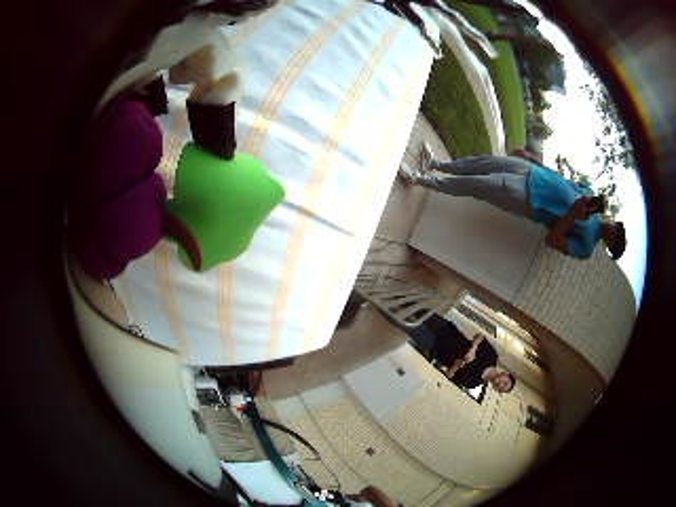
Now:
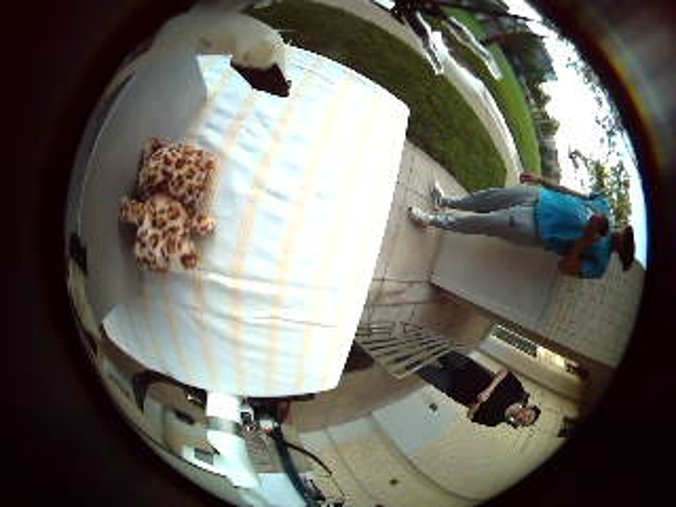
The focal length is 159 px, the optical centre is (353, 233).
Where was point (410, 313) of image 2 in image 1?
[386, 273]
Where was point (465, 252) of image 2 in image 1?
[447, 217]
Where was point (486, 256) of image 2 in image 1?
[468, 223]
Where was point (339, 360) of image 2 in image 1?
[339, 298]
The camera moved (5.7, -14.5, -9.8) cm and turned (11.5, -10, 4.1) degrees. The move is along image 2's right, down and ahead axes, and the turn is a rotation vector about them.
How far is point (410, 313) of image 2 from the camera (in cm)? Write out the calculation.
Match in image 1: (386, 273)
Lens distortion: too large to triangulate
Depth: about 154.2 cm
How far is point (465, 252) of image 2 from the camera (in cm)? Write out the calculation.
Match in image 1: (447, 217)
Lens distortion: too large to triangulate
Depth: about 130.3 cm
